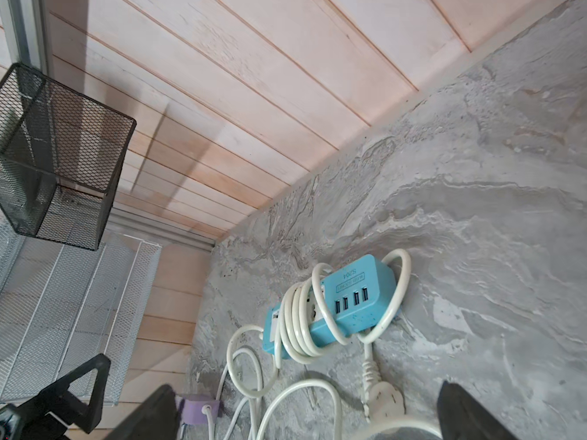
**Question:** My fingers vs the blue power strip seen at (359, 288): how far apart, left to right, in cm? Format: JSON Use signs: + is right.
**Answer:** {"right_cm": 4.1}

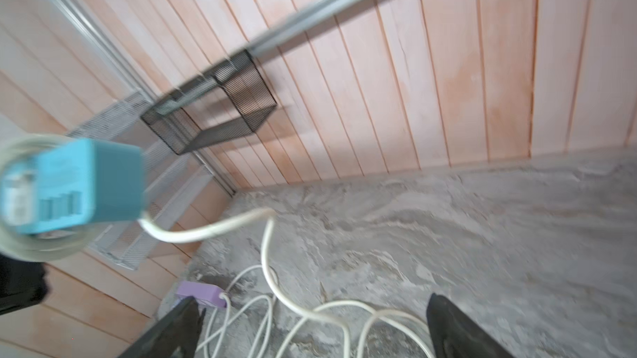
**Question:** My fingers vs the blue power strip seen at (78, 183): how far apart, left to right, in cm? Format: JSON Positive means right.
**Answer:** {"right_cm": -14.0}

